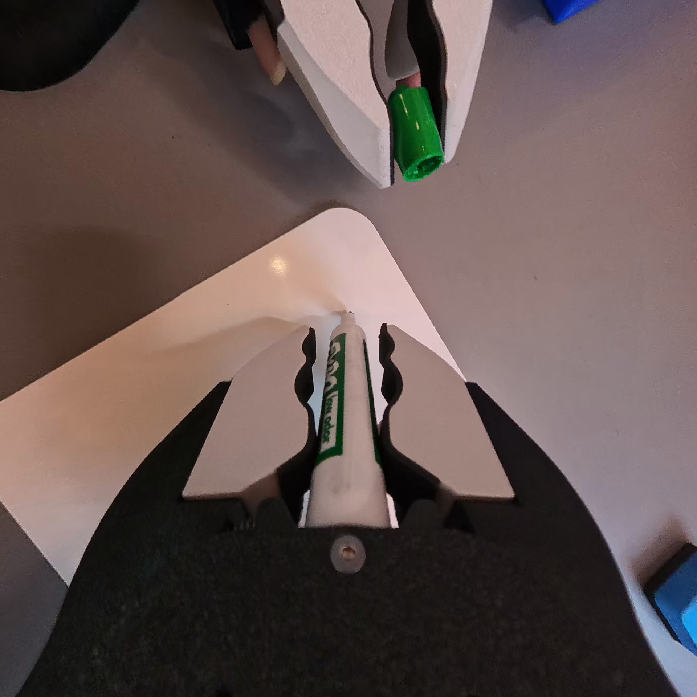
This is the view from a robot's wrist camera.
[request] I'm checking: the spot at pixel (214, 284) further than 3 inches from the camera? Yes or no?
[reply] Yes.
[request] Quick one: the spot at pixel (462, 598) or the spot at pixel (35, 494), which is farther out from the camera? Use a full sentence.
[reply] When the spot at pixel (35, 494) and the spot at pixel (462, 598) are compared by camera distance, the farther is the spot at pixel (35, 494).
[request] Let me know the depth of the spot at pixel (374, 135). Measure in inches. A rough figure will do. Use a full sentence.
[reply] From the viewpoint of this photo, the spot at pixel (374, 135) is 4 inches away.
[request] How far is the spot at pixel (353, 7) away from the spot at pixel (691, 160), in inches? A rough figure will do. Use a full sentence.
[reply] The distance separating the spot at pixel (353, 7) and the spot at pixel (691, 160) is roughly 10 inches.
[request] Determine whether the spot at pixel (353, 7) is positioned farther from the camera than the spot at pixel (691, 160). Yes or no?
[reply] No.
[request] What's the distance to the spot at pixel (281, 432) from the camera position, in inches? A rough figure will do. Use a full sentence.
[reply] The depth at the spot at pixel (281, 432) is 3 inches.
